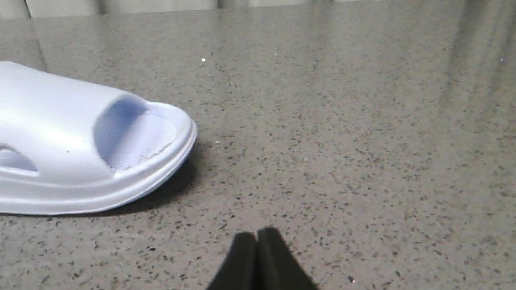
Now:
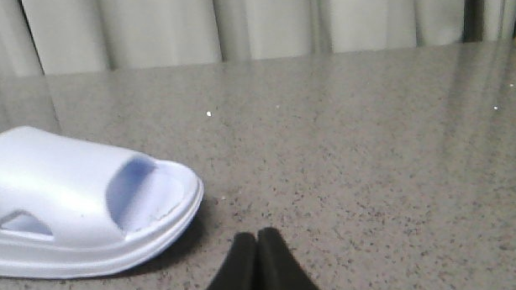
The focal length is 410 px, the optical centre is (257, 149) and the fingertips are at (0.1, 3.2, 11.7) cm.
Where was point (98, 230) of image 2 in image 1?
[85, 167]
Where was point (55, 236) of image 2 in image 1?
[41, 172]
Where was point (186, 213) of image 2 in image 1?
[179, 153]
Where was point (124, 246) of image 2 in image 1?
[113, 184]
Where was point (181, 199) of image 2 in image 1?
[173, 139]
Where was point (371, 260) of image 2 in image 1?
[369, 203]
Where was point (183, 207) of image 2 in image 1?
[175, 146]
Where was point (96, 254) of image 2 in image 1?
[83, 191]
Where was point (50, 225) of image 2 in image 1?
[34, 161]
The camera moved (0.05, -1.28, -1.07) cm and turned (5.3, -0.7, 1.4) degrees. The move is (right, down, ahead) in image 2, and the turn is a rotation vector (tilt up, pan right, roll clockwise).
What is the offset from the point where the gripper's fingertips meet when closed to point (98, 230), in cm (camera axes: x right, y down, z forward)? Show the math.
Same point in image 1: (85, 167)
Lens distortion: small
Without the rotation = (85, 167) rotated by (-5.3, 0.7, -1.4) degrees = (90, 209)
Disparity in y = 209 − 230 = -21 px
Pixels from centre = 209 − 149 = 60 px
Depth = (focal length × move down − pixels from centre × move ahead) ÷ disparity = (410 × (-1.28) − 60 × (-1.07)) ÷ (-21) = (-524.8 − (-64.2)) ÷ (-21) = -460.6 ÷ (-21) = 21.9 cm
Right of the camera = (x − centre x) × depth ÷ focal length = (98 − 257) × 21.9 ÷ 410 = -8.5 cm
Down from the camera = (y − centre y) × depth ÷ focal length = (230 − 149) × 21.9 ÷ 410 = 4.3 cm
From the fingertips = (right, down, depth) − fingertips = (-8.5, 4.3, 21.9) − (0.1, 3.2, 11.7) = (-8.6, 1.1, 10.2) cm
Would the fingertips close on that exact spot? no
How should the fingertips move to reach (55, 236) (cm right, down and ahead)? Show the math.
Same point in image 1: (41, 172)
Lens distortion: small
Without the rotation = (41, 172) rotated by (-5.3, 0.7, -1.4) degrees = (46, 215)
Disparity in y = 215 − 236 = -21 px
Pixels from centre = 215 − 149 = 66 px
Depth = (focal length × move down − pixels from centre × move ahead) ÷ disparity = (410 × (-1.28) − 66 × (-1.07)) ÷ (-21) = (-524.8 − (-70.62)) ÷ (-21) = -454.18 ÷ (-21) = 21.6 cm
Right of the camera ≈ -10.5 cm
Down from the camera ≈ 4.5 cm
From the fingertips = (right, down, depth) − fingertips = (-10.5, 4.5, 21.6) − (0.1, 3.2, 11.7) = (-10.6, 1.3, 9.9) cm
Would the fingertips close on that exact spot? no
